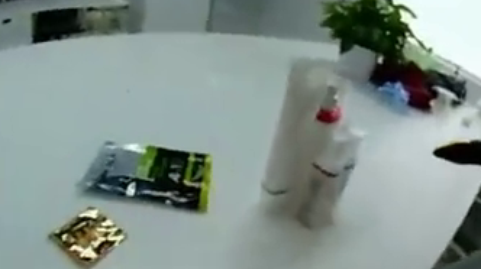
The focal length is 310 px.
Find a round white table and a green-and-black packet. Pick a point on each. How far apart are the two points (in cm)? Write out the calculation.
Round white table: pixel (16, 129), depth ~ 43.2 cm
Green-and-black packet: pixel (149, 174), depth ~ 39.0 cm
Difference in the image plane ~ 26.1 cm
Depth difference = 43.2 - 39.0 = 4.2 cm
Total distance = sqrt(difference in the image plane**2 + depth difference**2) = sqrt(26.1**2 + 4.2**2) = 26.4 cm
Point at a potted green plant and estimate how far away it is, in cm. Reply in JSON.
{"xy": [374, 25], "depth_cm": 90.7}
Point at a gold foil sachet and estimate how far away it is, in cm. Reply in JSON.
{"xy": [87, 236], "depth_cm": 29.3}
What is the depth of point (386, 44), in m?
0.87
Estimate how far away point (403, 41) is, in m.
0.90
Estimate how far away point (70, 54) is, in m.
0.80
